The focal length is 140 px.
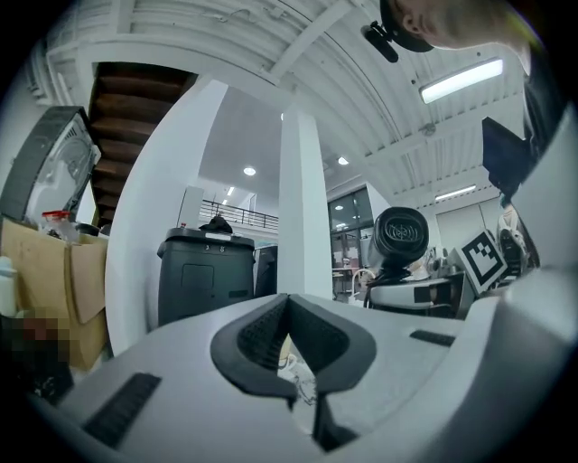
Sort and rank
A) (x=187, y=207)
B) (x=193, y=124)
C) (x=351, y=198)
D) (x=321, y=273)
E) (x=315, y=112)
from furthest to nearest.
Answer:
(x=351, y=198)
(x=187, y=207)
(x=315, y=112)
(x=193, y=124)
(x=321, y=273)

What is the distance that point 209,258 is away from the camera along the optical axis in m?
0.644

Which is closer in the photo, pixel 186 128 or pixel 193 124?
pixel 186 128

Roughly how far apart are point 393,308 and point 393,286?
2.8 centimetres

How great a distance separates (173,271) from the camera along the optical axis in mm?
531

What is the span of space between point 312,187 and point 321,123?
3.648ft

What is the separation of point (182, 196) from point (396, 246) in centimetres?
217.4

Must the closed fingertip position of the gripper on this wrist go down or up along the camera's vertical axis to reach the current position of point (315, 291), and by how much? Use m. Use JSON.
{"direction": "down", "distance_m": 0.247}

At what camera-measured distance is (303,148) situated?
2.677 feet

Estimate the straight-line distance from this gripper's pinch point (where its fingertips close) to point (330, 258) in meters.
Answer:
0.650

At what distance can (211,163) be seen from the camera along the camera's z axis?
189.24 inches

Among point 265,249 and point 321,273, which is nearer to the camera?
point 321,273

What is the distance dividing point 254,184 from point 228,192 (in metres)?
1.280

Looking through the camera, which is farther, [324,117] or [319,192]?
[324,117]

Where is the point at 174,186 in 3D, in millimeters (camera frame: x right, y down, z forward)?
(-1097, -406, 1061)

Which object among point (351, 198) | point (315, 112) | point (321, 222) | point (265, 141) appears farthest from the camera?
point (351, 198)

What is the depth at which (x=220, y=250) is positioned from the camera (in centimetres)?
69.1

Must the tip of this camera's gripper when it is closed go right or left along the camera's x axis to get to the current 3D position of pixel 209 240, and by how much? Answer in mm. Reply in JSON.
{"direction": "left", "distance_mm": 418}

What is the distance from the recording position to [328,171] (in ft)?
18.426

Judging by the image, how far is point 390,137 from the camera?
1550 millimetres

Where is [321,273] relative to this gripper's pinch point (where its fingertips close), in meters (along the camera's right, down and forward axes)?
(0.155, 0.170, 0.541)

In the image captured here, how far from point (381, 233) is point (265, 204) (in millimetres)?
7095

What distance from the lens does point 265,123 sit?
3.612 meters

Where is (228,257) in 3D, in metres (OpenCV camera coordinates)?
(-0.334, 0.158, 0.709)

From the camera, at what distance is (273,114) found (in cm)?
332.4

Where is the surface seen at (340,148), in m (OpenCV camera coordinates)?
(0.723, -1.103, 1.652)

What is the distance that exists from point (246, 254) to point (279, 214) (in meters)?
0.326
